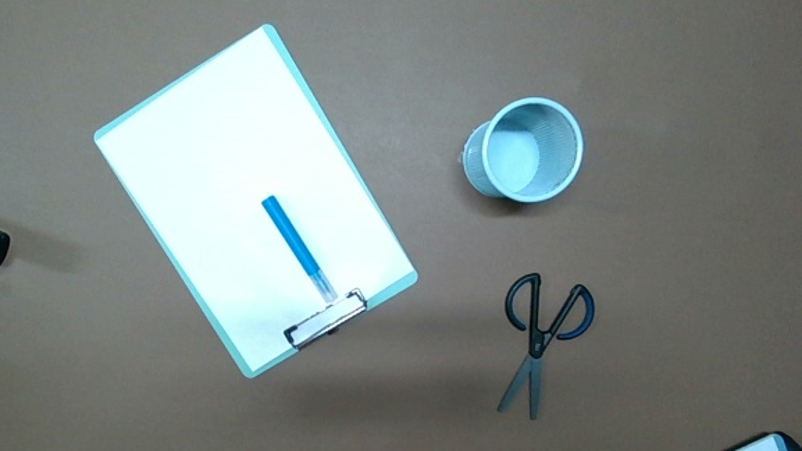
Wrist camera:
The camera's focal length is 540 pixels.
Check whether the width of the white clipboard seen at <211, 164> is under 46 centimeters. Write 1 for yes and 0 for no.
1
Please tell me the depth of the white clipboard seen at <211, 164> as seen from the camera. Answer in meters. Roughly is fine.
0.57 meters
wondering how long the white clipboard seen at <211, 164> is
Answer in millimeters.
310 millimeters
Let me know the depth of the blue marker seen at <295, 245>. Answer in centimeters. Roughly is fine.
56 centimeters
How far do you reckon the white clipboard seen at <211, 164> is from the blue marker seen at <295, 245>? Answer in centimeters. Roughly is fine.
12 centimeters
